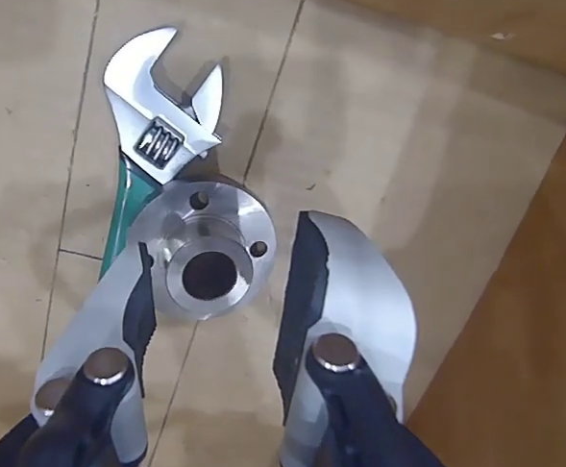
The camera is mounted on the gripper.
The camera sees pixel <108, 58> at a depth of 15 centimetres.
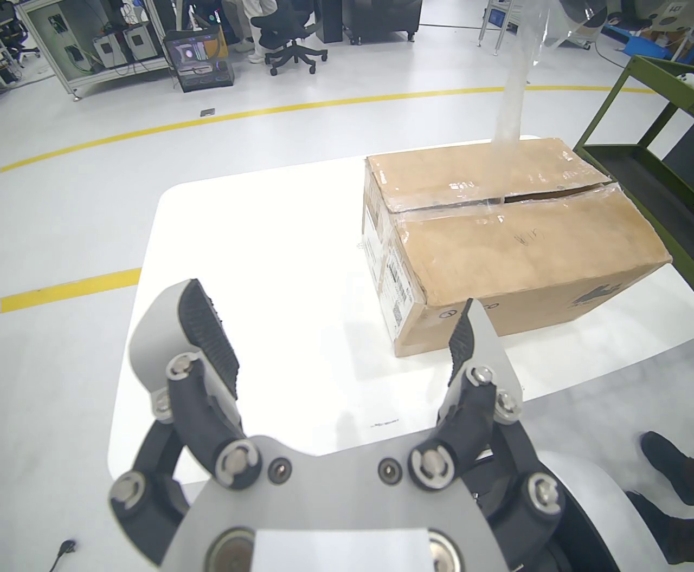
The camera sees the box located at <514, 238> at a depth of 27 centimetres.
